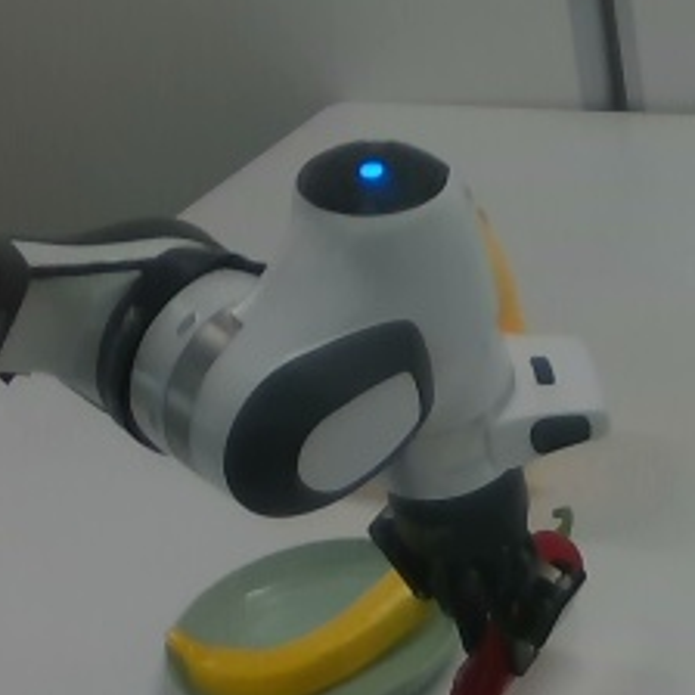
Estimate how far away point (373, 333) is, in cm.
85.3
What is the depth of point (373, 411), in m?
0.85
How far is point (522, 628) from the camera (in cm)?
107.2
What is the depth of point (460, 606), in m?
1.10
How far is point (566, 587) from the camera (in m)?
1.02
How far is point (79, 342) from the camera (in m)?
0.88
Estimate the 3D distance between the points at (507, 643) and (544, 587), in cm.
6.9
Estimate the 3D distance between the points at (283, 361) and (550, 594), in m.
0.25
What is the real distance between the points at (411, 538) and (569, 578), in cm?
9.0
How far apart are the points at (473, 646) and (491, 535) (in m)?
0.14
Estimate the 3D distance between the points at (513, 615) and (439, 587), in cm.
4.6
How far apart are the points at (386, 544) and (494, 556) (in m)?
0.09
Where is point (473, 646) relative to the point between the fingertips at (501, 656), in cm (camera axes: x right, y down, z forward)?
-1.6, -0.6, -0.3
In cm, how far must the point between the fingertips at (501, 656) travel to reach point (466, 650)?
2.1
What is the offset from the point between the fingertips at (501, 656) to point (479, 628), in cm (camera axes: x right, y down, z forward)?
-1.3, -1.7, -0.4
